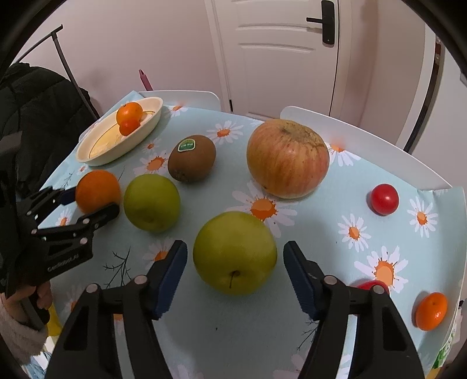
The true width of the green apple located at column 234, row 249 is 1.9 in.
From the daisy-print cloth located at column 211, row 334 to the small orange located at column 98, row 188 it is 6.9 in.
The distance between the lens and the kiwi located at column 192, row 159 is 6.4 in.
